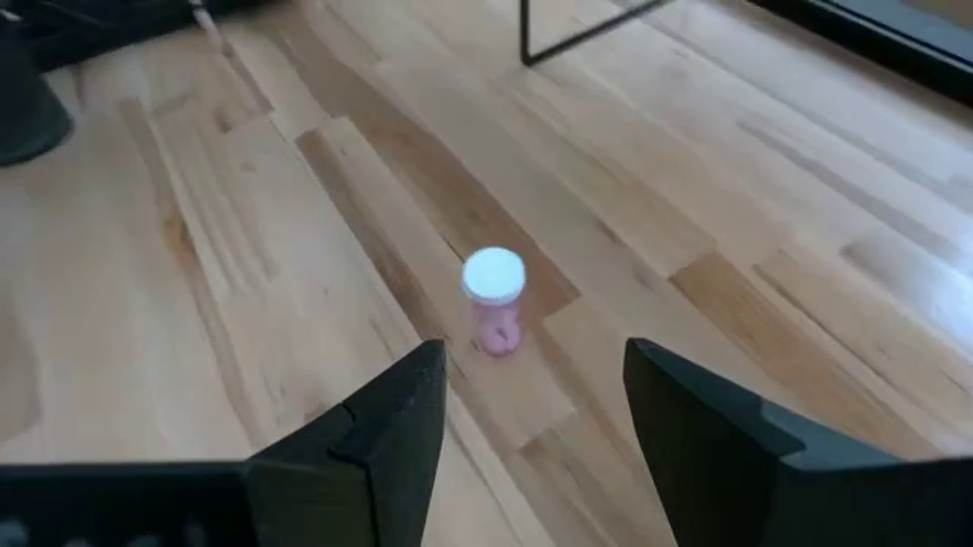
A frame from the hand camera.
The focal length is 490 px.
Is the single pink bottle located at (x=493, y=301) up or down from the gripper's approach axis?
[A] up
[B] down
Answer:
[B] down
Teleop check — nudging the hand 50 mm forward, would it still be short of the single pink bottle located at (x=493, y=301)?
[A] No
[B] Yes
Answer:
[B] Yes
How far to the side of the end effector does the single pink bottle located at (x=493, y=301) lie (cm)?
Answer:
1.2 cm to the left
